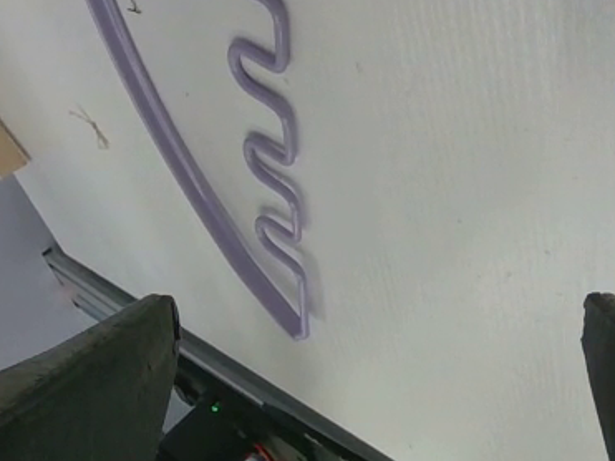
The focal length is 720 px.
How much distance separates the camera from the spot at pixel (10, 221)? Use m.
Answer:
Approximately 0.764m.
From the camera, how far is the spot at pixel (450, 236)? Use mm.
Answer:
Approximately 256mm.
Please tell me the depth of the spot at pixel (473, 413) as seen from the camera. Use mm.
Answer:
Approximately 326mm.
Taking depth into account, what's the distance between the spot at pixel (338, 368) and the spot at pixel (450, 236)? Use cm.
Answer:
Approximately 17.4cm.
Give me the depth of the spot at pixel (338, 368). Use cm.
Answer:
Approximately 40.9cm.
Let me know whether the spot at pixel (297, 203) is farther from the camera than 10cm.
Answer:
Yes.
